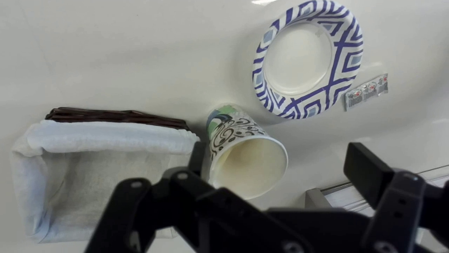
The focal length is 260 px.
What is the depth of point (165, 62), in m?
0.311
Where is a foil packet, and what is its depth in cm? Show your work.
Pixel: (366, 91)
Edges: (344, 101), (387, 82)
Apparent size = √((387 − 344)² + (101 − 82)²) = 47 px
Actual size ≈ 7.4 cm
Distance from the camera = focal length × actual size ÷ apparent size = 260 × 7.4 ÷ 47 = 40.9 cm
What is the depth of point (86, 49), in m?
0.284
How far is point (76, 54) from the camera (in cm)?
28.4
